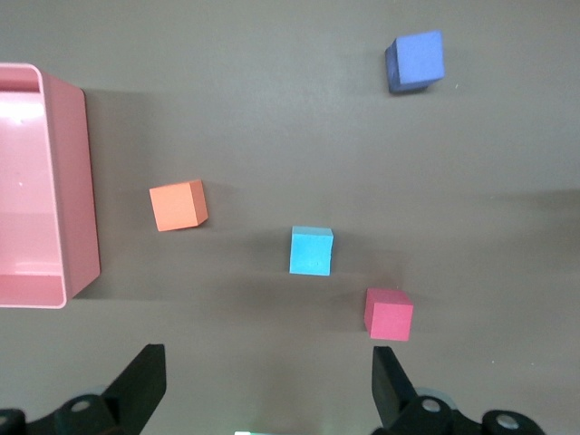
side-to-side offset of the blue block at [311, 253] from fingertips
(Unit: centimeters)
Right by 3.6 cm.
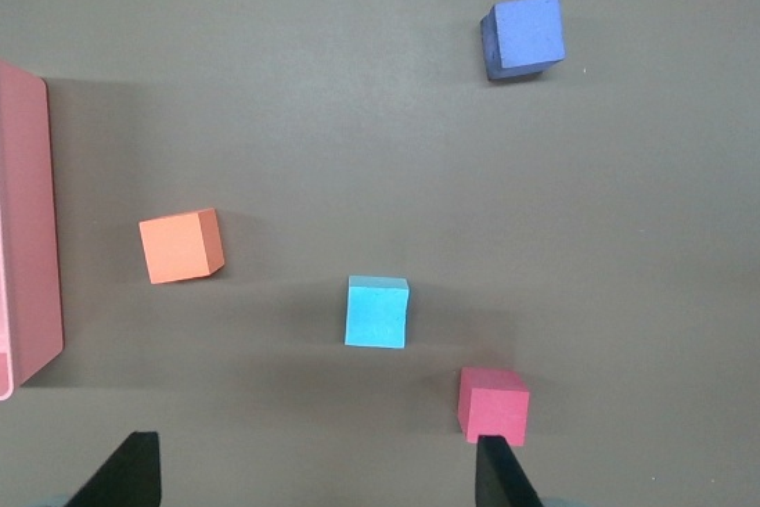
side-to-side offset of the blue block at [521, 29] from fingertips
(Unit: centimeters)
Right by 16.3 cm.
